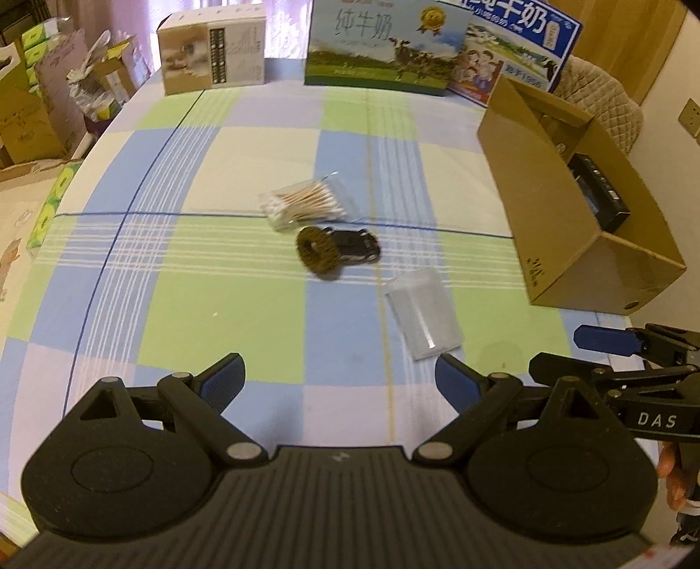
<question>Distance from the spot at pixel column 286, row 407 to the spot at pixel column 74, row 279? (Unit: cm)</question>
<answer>26.7 cm</answer>
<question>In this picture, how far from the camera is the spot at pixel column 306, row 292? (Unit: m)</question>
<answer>0.302 m</answer>
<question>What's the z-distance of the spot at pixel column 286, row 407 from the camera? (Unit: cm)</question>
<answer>24.3 cm</answer>
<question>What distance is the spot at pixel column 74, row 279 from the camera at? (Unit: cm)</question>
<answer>26.7 cm</answer>
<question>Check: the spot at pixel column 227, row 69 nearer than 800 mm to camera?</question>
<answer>Yes</answer>
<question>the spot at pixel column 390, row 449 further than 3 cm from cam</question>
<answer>Yes</answer>
